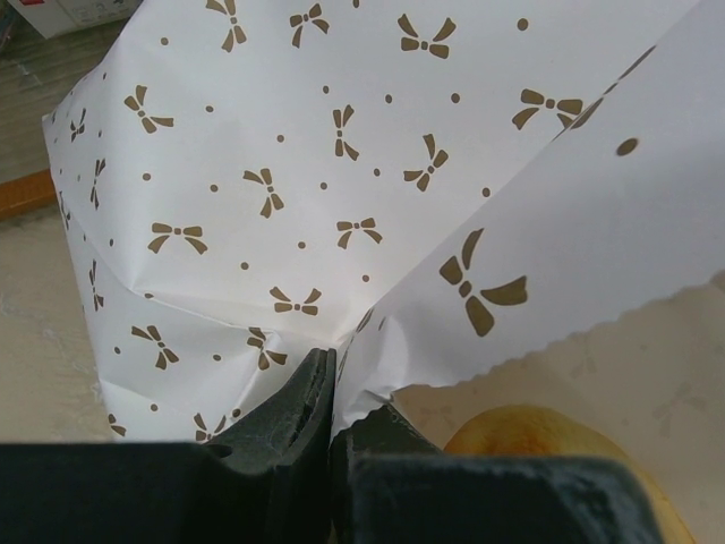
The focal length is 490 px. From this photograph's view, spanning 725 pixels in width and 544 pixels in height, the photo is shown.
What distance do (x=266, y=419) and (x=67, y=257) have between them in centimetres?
30.7

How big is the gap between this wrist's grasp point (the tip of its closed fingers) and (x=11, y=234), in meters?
0.300

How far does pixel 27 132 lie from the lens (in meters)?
0.338

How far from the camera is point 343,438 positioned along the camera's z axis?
0.081m

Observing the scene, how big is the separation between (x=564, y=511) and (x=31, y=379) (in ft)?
1.233

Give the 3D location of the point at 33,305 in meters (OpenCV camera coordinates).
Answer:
(-0.223, 0.023, 0.326)

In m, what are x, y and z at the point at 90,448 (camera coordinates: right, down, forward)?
(-0.019, 0.012, 0.033)

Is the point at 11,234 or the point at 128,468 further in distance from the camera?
the point at 11,234

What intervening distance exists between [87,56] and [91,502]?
1.313 ft

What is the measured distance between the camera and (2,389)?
0.318 m

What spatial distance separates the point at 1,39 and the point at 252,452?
38.0cm

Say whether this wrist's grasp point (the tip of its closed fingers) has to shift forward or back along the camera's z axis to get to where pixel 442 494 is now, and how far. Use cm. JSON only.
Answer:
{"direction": "back", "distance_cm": 11.7}

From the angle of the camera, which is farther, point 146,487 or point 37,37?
point 37,37

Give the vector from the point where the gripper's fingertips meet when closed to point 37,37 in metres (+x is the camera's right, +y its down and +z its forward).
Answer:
(-0.224, -0.192, 0.197)

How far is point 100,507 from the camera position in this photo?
1.19 inches

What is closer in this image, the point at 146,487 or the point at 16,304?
the point at 146,487

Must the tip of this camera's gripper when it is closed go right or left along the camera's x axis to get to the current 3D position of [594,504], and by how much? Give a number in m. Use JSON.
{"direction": "right", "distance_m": 0.022}

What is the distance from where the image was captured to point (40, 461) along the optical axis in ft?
0.105

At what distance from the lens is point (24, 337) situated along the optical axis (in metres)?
0.323

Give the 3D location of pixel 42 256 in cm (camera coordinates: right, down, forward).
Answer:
(-21.9, -1.0, 33.0)

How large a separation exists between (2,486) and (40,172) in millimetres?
351

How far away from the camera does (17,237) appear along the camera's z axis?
1.084ft

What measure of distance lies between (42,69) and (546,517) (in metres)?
0.425

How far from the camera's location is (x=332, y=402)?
9.9 centimetres

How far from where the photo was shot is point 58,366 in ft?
1.055
